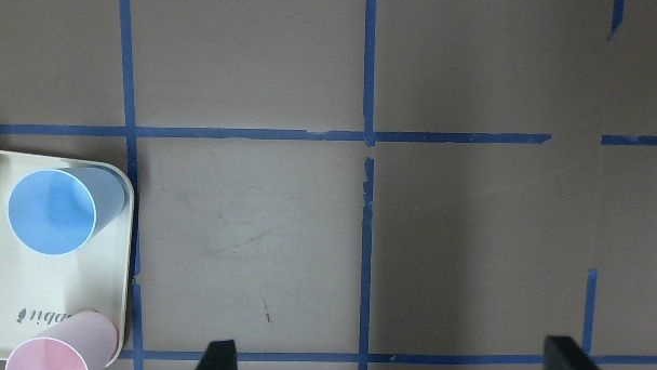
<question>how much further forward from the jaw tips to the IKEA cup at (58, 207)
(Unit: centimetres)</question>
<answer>32.2 cm</answer>
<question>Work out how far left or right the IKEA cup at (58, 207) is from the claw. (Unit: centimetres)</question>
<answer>left: 29.5 cm</answer>
